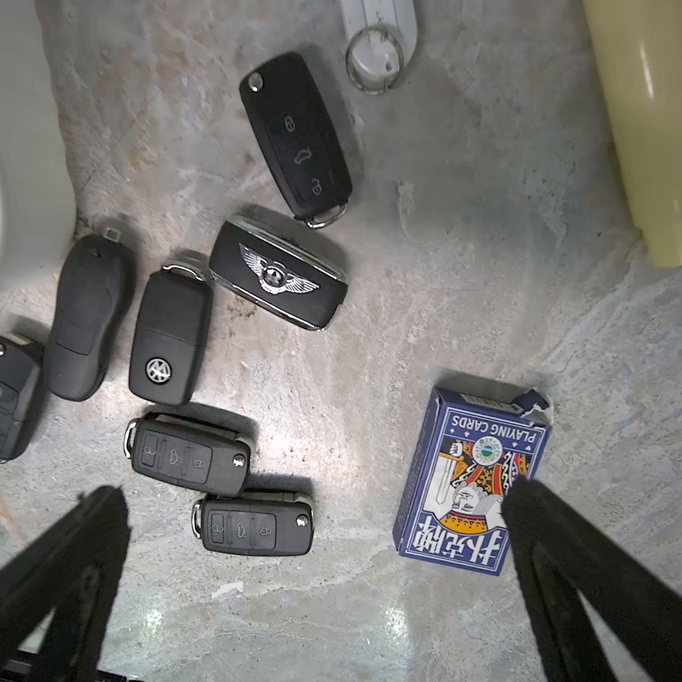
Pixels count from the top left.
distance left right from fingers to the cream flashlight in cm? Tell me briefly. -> That's 15.1 cm right.
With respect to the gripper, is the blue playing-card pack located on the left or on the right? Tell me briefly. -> The answer is right.
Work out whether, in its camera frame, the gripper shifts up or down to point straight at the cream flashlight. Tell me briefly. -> Go up to aim at the cream flashlight.
